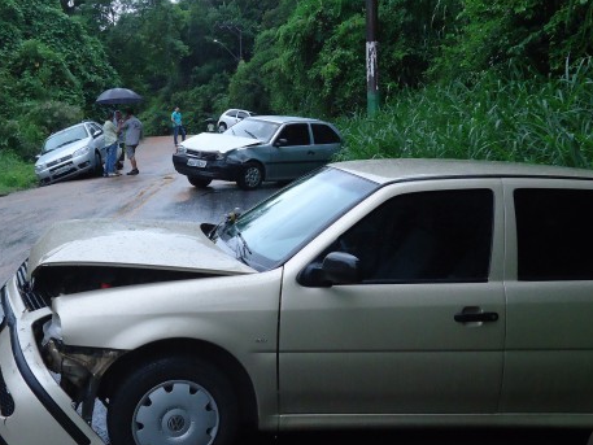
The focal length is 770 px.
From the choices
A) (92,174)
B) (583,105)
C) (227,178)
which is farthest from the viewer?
(92,174)

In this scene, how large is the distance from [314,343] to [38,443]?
4.37 feet

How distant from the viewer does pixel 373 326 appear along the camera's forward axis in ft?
12.4

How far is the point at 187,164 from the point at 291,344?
12632 mm

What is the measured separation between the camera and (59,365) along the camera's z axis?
141 inches

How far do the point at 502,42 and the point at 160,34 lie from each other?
158 feet

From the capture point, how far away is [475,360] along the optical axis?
385cm

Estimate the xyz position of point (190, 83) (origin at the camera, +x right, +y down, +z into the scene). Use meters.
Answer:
(-9.46, -12.35, 68.27)

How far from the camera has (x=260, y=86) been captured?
5024 cm

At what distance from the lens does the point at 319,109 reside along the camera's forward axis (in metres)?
25.4

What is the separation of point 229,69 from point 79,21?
24.3m

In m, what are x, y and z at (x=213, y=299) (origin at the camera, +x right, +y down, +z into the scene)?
(-0.40, 0.37, 3.70)

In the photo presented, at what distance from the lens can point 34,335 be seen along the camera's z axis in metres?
3.76

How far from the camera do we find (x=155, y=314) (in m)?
3.62

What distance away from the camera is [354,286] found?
3806 millimetres

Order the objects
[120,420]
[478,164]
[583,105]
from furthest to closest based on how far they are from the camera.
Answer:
[583,105]
[478,164]
[120,420]

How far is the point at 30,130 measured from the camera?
2786 cm

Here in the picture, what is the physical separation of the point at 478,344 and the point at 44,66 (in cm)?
3704

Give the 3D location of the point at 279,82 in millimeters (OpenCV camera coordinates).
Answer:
(-674, -5592, 30722)

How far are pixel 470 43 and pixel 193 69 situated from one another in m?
57.5

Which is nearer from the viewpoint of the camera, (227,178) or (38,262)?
(38,262)

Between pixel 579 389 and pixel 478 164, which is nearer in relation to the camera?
pixel 579 389

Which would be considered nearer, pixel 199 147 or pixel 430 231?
pixel 430 231
